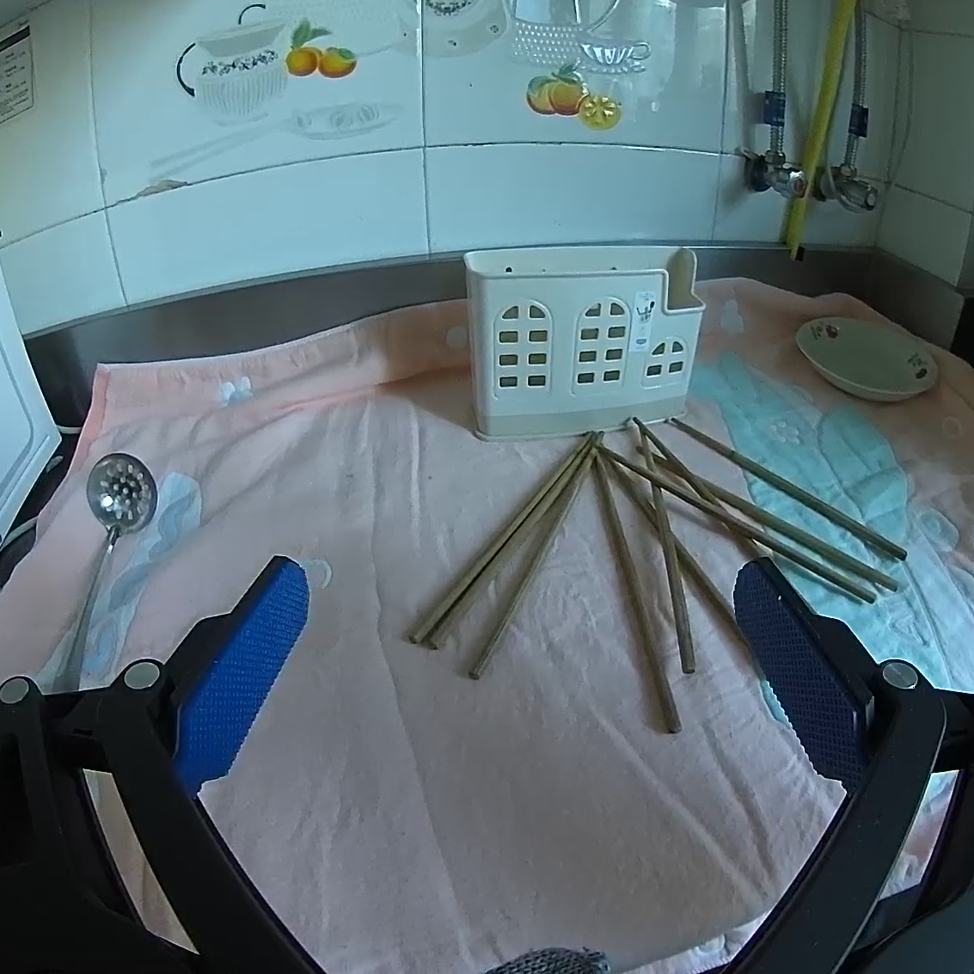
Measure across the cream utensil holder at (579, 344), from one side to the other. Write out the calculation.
True size ≈ 15.5 cm
Edges: (582, 247), (593, 433)
Apparent size = √((593 - 582)² + (433 - 247)²) = 186 px
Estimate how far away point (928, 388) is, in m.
0.45
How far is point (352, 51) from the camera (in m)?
0.37
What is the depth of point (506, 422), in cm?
42.8
